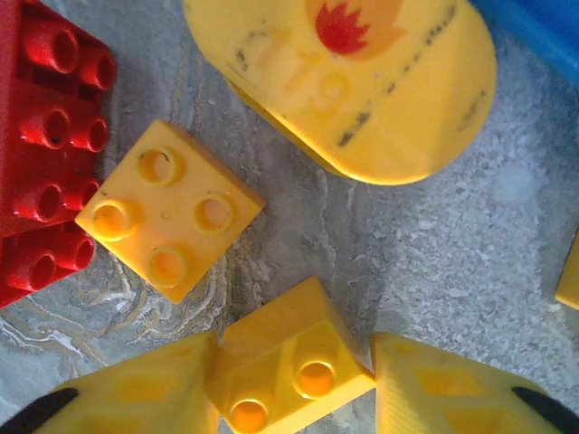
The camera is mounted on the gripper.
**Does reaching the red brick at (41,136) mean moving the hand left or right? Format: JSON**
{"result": "left"}

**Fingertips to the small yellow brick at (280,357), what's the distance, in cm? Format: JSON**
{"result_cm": 1.5}

